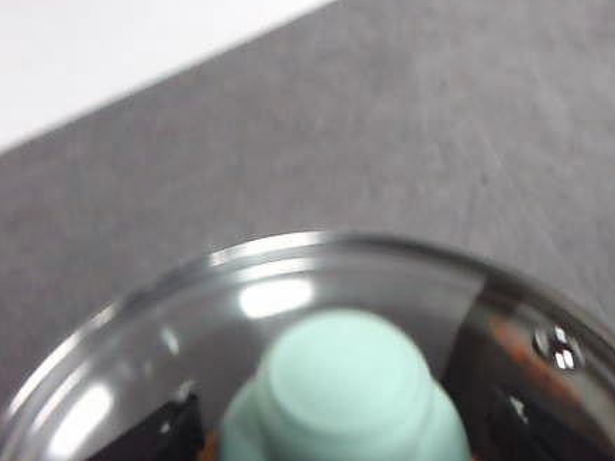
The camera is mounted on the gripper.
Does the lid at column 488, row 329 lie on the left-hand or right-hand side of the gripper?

Right

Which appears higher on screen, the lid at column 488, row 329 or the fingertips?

The lid at column 488, row 329

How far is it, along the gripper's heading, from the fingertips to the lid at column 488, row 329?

About 6.5 cm

